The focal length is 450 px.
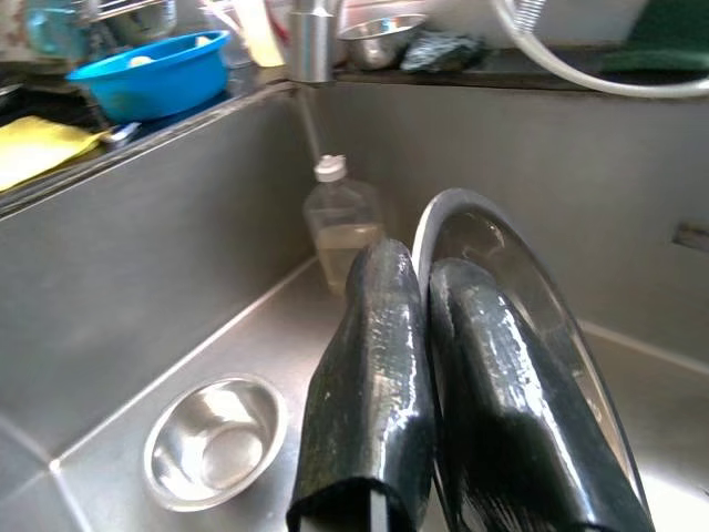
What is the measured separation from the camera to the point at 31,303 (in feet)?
1.18

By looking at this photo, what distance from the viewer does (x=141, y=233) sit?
41.1 centimetres

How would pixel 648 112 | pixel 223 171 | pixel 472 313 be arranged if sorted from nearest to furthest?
pixel 472 313 < pixel 648 112 < pixel 223 171

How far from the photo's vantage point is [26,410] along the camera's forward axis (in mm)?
386

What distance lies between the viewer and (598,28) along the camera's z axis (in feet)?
1.02

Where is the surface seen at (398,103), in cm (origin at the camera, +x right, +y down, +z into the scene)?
(3.8, -14.4, 41.6)

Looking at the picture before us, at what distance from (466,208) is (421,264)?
0.235 ft

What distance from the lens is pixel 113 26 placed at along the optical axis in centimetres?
53.5

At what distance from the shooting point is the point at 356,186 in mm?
450

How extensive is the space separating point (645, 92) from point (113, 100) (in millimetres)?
440

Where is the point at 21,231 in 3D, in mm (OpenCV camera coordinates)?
(-263, -20, 343)

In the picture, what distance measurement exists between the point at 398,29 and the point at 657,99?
0.24 meters

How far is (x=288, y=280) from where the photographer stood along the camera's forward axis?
56.4 centimetres

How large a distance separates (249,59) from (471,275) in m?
0.55

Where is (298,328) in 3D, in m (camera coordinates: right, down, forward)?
(-0.067, 0.081, 0.503)

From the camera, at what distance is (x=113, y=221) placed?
390mm

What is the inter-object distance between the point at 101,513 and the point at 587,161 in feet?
1.60

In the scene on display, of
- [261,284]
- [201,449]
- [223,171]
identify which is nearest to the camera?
[201,449]

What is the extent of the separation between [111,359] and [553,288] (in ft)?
1.35

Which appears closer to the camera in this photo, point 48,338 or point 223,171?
point 48,338

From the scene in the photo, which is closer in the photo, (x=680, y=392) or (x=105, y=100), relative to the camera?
(x=680, y=392)

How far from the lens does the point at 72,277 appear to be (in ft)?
1.25
